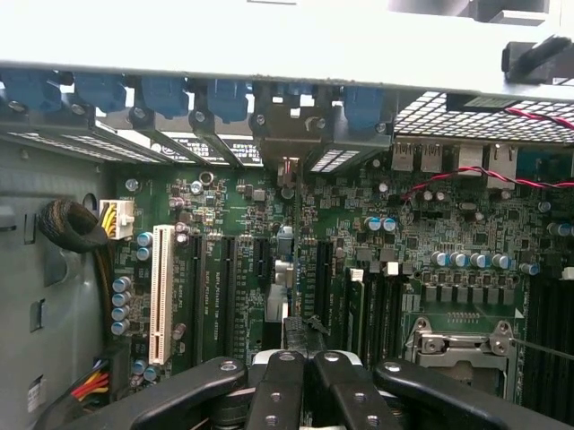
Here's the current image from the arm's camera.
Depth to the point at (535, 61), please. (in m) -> around 0.077m
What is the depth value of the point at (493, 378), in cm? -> around 23.4cm
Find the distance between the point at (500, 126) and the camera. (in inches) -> around 6.5in
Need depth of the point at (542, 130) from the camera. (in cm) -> around 16.7cm
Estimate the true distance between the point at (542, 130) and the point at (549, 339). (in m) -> around 0.151m
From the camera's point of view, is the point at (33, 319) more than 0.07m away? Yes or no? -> yes
